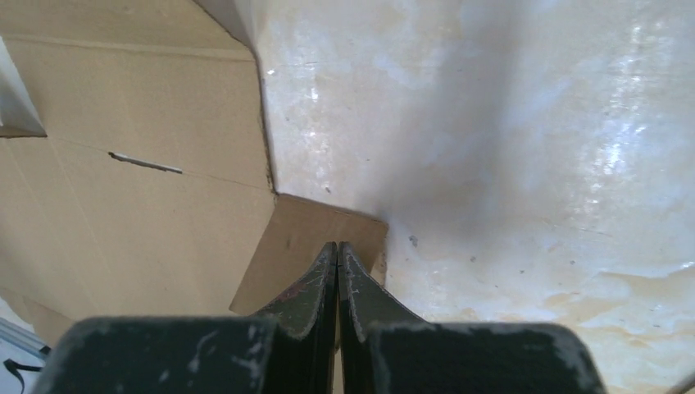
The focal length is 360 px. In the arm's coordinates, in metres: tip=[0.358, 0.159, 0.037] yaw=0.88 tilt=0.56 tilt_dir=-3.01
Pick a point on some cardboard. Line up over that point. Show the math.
Cardboard: at (131, 238)
Where the gripper would land: (351, 231)
Gap right in the picture ≈ -0.180 m
Gap up in the picture ≈ -0.062 m
Picture right, in the arm's axes = (cos(yaw), sin(yaw)) = (cos(0.88), sin(0.88)) = (0.637, 0.771)
Picture up, in the arm's axes = (-sin(yaw), cos(yaw)) = (-0.771, 0.637)
Move = gap right * picture right + gap up * picture up = -0.180 * (0.637, 0.771) + (-0.062) * (-0.771, 0.637) = (-0.067, -0.178) m
Target = tip + move = (0.358, 0.159) + (-0.067, -0.178) = (0.291, -0.019) m
Length of the move = sqrt((-0.067)^2 + (-0.178)^2) = 0.190 m
Lined up before the move (within 0.02 m)? 0.190 >= 0.02, so no
